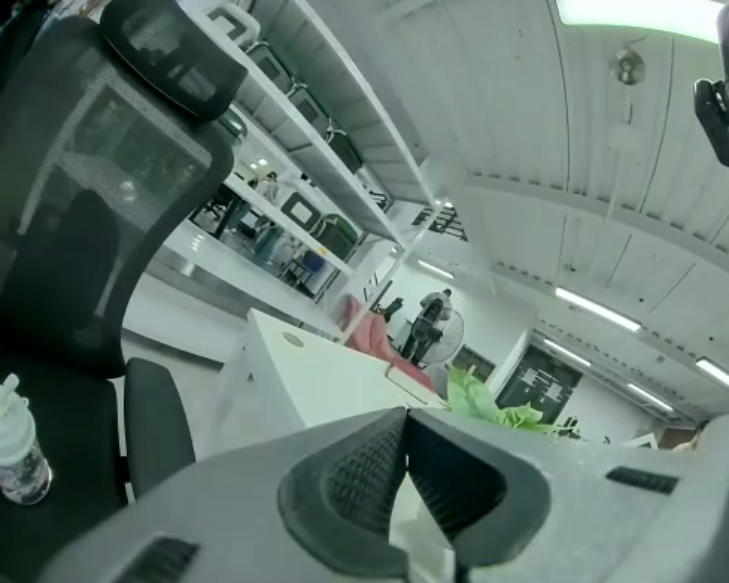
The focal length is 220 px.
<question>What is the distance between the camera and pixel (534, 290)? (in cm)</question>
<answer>308.0 centimeters or so.</answer>
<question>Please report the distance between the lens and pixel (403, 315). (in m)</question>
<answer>Close to 5.176 meters.</answer>
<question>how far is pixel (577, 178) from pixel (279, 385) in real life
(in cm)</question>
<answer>I'd say 250.2 centimeters.</answer>
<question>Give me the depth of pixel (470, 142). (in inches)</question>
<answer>About 77.6 inches from the camera.</answer>
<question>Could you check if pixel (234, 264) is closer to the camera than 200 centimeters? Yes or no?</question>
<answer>yes</answer>
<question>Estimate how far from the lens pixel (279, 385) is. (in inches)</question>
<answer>The camera is 13.3 inches from pixel (279, 385).</answer>
